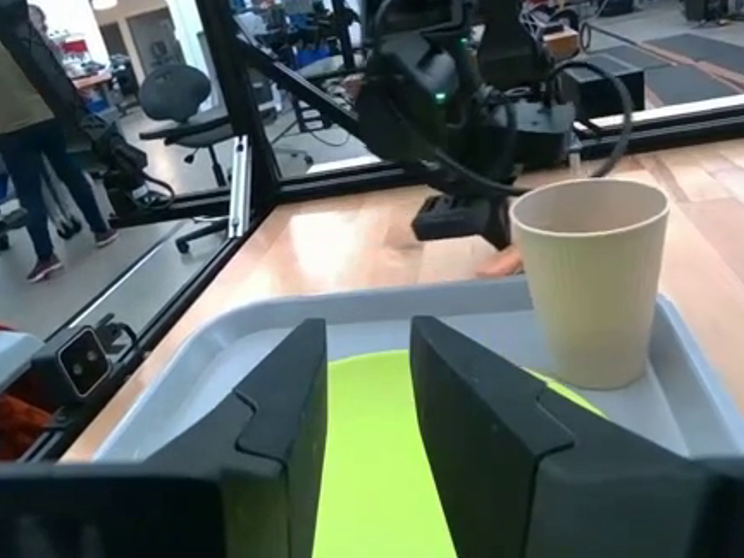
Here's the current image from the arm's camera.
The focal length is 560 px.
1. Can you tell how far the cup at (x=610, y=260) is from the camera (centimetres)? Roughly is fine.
about 27 centimetres
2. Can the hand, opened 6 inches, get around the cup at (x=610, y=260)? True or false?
true
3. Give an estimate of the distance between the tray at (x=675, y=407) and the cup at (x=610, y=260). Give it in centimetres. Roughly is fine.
about 9 centimetres
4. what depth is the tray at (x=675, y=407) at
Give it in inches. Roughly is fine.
about 12 inches
